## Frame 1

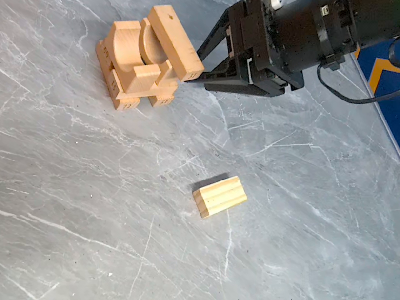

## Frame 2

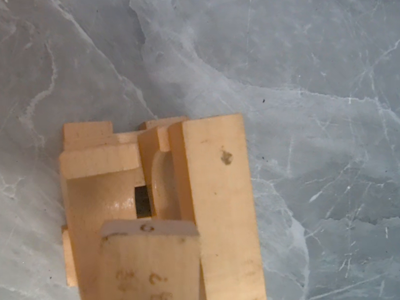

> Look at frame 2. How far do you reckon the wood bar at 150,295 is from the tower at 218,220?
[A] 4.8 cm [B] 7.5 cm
A
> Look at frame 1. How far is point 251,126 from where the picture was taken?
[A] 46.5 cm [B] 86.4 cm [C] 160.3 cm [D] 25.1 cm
A
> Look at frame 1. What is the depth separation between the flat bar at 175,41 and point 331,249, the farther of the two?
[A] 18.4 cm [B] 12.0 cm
B
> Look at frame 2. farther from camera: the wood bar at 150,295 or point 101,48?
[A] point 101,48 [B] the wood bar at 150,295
A
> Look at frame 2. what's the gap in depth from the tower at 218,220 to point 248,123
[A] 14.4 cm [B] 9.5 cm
B
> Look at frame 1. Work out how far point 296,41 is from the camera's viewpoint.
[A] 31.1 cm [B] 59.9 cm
A
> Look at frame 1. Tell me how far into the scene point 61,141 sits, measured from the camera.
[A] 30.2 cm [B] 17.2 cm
A
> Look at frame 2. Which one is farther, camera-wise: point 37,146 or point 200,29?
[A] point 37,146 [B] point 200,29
B
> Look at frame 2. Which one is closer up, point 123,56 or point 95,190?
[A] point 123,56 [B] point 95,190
B
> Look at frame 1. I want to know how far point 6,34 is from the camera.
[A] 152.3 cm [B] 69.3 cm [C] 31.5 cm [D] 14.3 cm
C
